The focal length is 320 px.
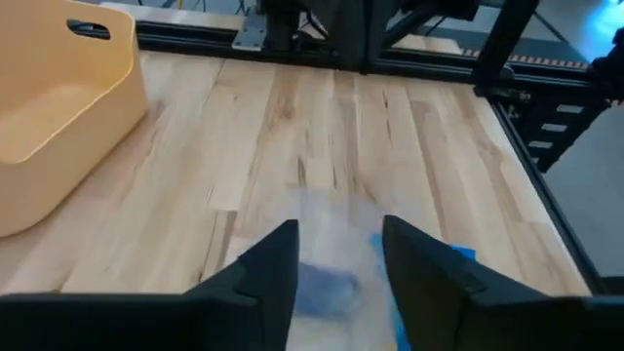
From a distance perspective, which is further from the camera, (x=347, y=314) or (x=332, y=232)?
(x=332, y=232)

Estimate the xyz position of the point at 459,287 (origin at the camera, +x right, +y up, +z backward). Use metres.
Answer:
(0.028, -0.021, -0.061)

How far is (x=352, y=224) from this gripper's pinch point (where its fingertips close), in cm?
23.9

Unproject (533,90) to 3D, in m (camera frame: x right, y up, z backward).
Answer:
(0.396, 0.159, -0.564)

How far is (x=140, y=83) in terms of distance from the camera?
39.5 centimetres

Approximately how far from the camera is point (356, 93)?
51.9 cm

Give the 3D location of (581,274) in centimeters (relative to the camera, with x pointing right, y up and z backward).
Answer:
(27.9, -10.1, -32.6)

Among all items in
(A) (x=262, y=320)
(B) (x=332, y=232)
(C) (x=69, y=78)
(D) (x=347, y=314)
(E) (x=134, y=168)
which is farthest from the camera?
(C) (x=69, y=78)

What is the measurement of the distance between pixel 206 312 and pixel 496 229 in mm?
391

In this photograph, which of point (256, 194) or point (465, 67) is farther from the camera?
point (465, 67)

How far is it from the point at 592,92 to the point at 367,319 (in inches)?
23.49

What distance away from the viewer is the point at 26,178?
273 mm

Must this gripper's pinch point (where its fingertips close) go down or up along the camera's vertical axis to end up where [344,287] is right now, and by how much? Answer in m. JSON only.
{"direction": "down", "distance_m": 0.083}

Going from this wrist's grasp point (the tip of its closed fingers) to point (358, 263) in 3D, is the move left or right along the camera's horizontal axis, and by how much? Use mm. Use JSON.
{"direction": "right", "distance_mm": 33}

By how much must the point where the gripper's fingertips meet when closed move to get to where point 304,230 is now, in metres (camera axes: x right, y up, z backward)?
(-0.020, -0.036, -0.224)

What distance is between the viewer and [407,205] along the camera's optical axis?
369 mm

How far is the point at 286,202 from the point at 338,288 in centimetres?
11.2

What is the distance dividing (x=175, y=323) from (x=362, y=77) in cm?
56.5

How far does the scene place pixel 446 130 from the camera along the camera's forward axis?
1.550ft

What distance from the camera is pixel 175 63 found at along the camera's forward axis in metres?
0.529

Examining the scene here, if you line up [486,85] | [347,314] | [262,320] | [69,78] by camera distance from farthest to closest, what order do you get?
[486,85] → [69,78] → [347,314] → [262,320]

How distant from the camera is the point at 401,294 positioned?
0.292 ft

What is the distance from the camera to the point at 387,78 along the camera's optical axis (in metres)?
0.560

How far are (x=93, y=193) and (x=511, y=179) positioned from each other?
1.657ft

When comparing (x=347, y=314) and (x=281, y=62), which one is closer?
(x=347, y=314)

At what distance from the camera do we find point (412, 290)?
8.1cm

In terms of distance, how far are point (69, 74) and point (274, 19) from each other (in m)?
0.308
